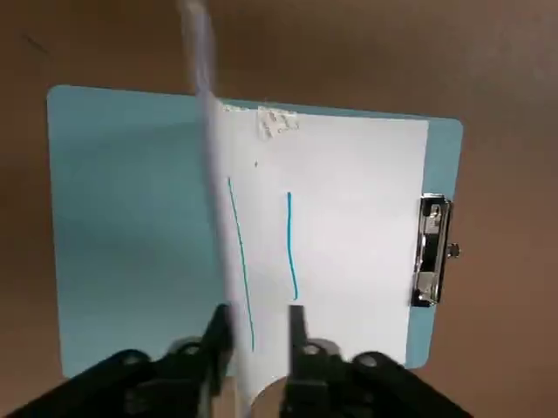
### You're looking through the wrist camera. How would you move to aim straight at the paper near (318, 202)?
3.6 cm to the right, then 4.6 cm up

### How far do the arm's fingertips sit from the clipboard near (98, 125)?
Around 17.8 cm

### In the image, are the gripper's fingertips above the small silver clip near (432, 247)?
No

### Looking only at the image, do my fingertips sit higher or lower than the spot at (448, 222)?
Lower

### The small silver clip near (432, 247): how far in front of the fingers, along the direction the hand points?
Around 13.4 cm

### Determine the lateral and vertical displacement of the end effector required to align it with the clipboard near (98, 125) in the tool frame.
11.9 cm to the left, then 10.1 cm up

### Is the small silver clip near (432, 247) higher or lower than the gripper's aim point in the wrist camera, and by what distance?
0.5 cm up

